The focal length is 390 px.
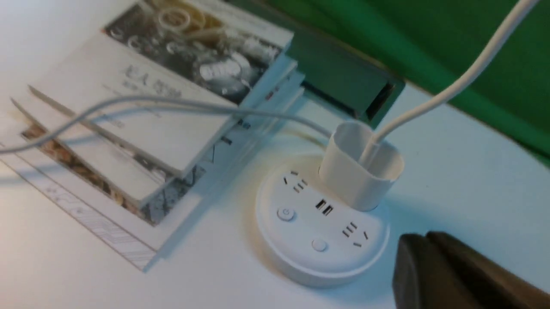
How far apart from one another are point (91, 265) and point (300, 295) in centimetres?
18.4

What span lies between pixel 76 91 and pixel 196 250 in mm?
199

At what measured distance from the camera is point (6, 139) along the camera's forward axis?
0.388 metres

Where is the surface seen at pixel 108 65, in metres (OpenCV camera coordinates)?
(-0.183, -0.102, 0.411)

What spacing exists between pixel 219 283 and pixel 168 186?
109mm

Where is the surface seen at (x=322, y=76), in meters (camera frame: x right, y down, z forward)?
(0.051, -0.112, 0.514)

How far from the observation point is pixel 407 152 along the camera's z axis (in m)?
0.470

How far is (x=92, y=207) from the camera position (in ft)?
1.196

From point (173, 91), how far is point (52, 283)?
8.14 inches

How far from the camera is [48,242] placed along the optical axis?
343 millimetres

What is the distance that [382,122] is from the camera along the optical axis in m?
0.490

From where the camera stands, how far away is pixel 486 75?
0.493 m

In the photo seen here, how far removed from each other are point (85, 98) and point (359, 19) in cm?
35.2

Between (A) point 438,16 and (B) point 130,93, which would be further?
(A) point 438,16

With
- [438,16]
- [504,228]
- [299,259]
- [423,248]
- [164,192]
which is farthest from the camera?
[438,16]

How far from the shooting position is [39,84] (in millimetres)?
388

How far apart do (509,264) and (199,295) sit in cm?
31.6

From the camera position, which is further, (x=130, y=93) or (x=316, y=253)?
(x=130, y=93)

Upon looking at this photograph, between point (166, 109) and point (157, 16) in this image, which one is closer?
point (166, 109)

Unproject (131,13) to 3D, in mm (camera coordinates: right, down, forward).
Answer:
(-176, -172, 454)

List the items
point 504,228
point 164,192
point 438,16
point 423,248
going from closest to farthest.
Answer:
point 423,248
point 164,192
point 504,228
point 438,16

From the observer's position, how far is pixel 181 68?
0.424 m

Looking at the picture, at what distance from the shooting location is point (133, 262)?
345 mm
